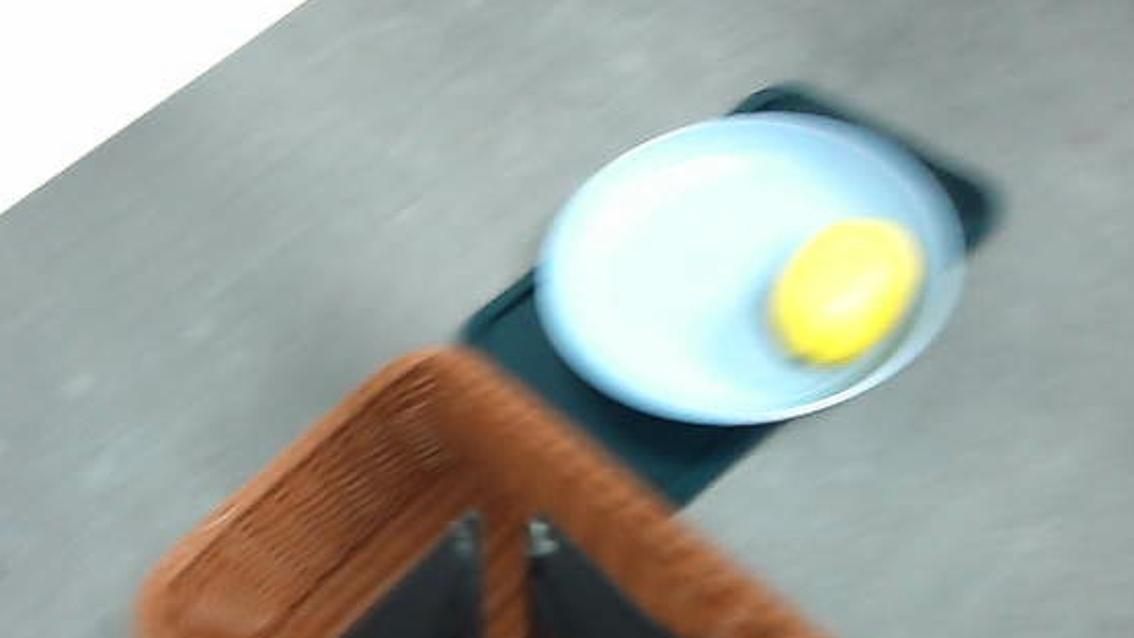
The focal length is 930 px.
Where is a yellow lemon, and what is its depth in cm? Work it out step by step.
Position in the image: (845, 290)
Edges: (786, 348), (905, 229)
Apparent size = sqrt((905 - 786)^2 + (348 - 229)^2) = 168 px
Actual size ≈ 7.8 cm
Distance from the camera = focal length * actual size / apparent size = 930 * 7.8 / 168 = 43.2 cm
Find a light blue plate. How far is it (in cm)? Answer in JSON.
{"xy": [667, 249], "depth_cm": 53.2}
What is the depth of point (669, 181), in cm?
55.5
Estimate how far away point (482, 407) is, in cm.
44.0
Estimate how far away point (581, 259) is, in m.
0.53
